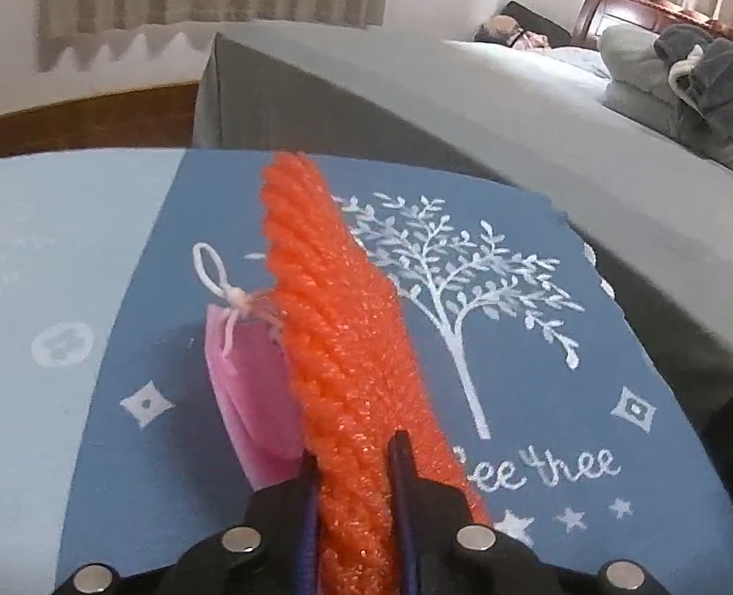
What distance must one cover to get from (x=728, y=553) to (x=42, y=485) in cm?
30.0

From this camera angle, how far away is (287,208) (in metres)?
0.150

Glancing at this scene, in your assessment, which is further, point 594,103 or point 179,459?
point 594,103

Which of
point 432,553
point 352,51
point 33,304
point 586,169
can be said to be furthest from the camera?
point 352,51

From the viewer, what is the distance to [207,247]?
11.06 inches

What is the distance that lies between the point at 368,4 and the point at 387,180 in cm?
205.5

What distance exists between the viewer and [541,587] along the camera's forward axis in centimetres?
6.2

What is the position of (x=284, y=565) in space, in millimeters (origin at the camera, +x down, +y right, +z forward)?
(44, -13, 71)

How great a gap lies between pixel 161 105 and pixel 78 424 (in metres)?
2.017

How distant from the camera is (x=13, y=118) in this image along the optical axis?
146.6 centimetres

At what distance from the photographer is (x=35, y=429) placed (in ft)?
0.532

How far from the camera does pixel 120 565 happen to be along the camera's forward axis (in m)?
0.131

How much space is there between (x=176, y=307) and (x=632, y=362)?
0.262 m

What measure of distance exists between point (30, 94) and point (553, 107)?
6.093ft

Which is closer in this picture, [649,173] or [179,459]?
[179,459]

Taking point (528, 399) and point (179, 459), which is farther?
point (528, 399)

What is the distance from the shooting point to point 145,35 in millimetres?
1615

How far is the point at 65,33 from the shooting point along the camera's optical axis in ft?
4.507

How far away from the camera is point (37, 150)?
1599 mm

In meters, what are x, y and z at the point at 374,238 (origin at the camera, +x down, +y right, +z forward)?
(-0.039, 0.005, 0.320)

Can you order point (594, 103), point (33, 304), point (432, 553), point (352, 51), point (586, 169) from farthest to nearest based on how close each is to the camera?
point (594, 103) → point (352, 51) → point (586, 169) → point (33, 304) → point (432, 553)

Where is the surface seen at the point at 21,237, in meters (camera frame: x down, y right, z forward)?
(-0.042, -0.226, 0.260)

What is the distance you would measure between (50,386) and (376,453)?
16.0 centimetres
